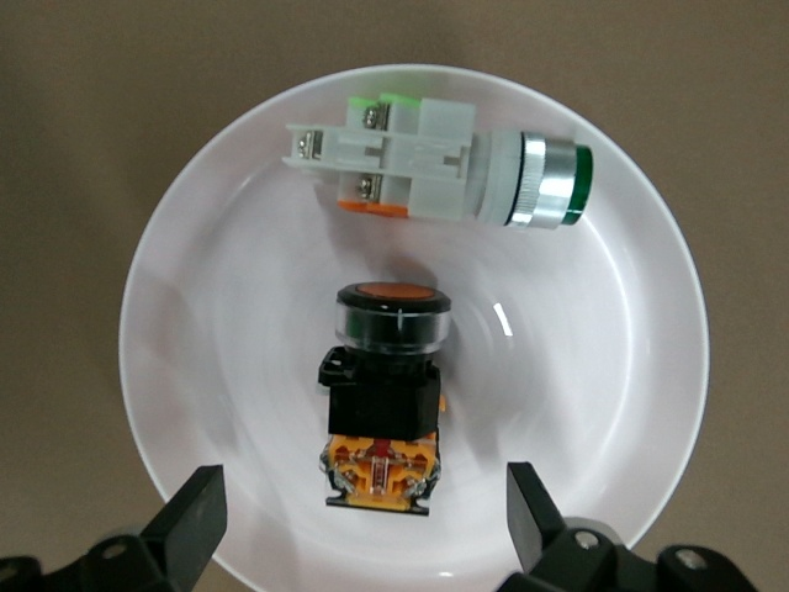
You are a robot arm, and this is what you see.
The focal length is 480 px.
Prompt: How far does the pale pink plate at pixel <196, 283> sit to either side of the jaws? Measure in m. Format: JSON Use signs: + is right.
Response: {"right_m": -0.057}

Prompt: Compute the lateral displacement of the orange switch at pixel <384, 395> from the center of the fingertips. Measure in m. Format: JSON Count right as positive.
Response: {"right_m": 0.007}

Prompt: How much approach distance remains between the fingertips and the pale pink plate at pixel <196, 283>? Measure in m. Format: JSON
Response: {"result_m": 0.006}

